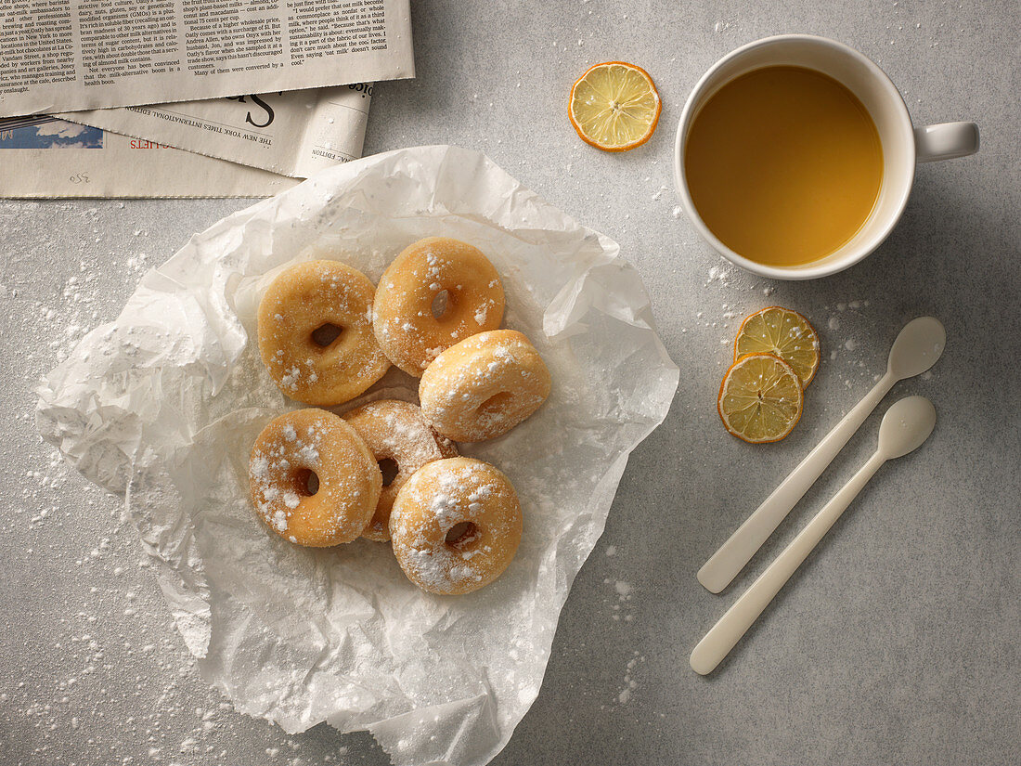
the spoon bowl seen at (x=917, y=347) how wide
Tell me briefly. 1.9 cm
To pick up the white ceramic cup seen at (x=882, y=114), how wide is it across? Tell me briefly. Close to 8.5 cm.
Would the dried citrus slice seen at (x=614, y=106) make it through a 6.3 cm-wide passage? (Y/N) Y.
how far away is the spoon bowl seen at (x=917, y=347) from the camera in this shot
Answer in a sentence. The depth is 37.9 cm.
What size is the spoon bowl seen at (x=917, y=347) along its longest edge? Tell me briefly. around 3.0 cm
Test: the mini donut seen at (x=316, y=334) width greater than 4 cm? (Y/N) Y.
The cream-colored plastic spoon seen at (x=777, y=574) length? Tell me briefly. 14.5 cm end to end.
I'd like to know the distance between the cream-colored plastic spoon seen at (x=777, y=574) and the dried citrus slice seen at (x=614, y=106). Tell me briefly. Estimated: 20.1 cm.
